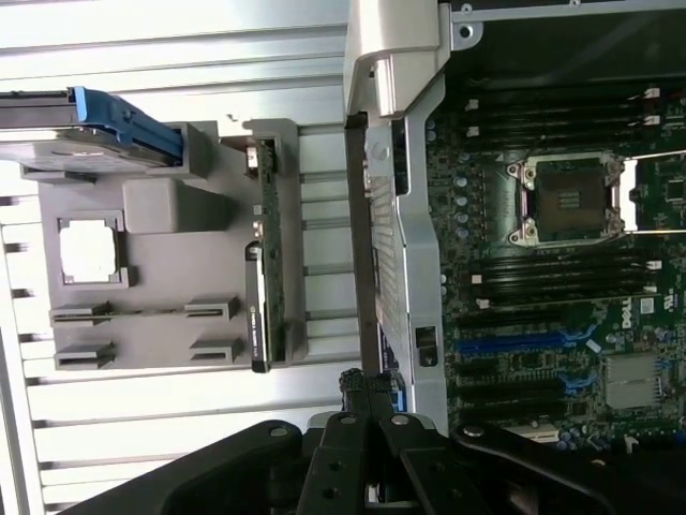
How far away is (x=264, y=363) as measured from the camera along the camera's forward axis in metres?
0.296

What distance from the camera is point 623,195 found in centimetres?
33.8

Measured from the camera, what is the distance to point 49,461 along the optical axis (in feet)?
1.262

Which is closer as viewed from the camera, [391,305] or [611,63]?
[391,305]

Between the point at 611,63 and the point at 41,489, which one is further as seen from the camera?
the point at 41,489

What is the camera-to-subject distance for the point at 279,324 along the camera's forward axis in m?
0.320

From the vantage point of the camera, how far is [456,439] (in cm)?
10.1

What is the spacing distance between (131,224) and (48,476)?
1.046 ft

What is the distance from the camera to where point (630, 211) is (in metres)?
0.337

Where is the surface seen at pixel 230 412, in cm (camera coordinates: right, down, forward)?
(-10.0, 13.5, 37.9)

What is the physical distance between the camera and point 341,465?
0.281 ft

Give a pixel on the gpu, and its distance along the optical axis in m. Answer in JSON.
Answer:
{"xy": [264, 259], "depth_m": 0.284}

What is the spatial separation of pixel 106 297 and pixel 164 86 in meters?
0.186

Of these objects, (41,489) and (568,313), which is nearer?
(568,313)

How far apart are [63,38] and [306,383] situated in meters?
0.357

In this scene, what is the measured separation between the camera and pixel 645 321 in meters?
0.359

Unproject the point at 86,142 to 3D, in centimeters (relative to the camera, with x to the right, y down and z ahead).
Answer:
(-13.4, -6.3, 21.9)

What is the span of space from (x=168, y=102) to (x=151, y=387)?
0.250m
